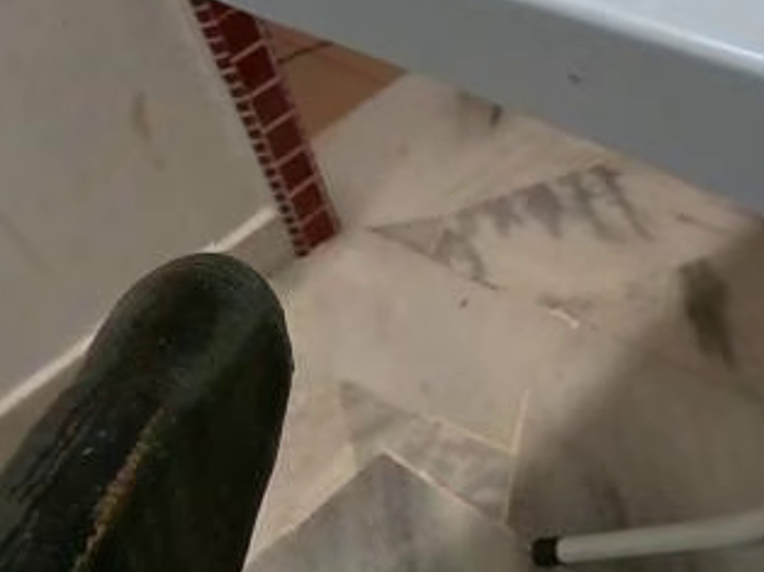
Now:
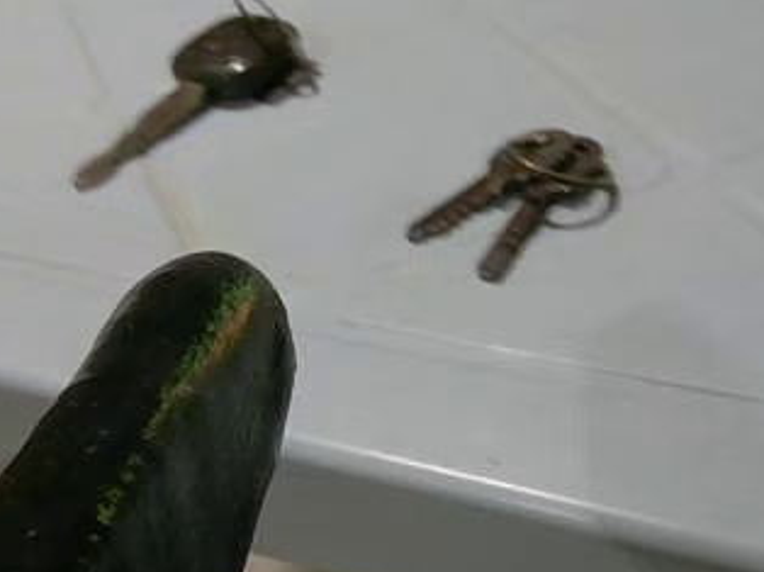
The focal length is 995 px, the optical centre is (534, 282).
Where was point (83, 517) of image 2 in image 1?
on the gripper
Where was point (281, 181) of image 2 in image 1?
out of view
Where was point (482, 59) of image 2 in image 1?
out of view
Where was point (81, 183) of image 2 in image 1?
out of view
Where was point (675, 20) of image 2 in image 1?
out of view
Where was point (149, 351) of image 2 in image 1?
on the gripper
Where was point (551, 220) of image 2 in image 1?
out of view
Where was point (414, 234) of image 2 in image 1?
out of view
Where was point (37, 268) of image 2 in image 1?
out of view
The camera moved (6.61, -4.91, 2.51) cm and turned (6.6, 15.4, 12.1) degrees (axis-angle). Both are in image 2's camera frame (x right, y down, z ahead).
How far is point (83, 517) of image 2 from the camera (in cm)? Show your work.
In image 1: it moves with the camera, so can't triangulate
Depth ≈ 6.2 cm
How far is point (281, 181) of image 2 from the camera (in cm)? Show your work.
In image 1: out of view, so can't triangulate
Depth ≈ 24.9 cm
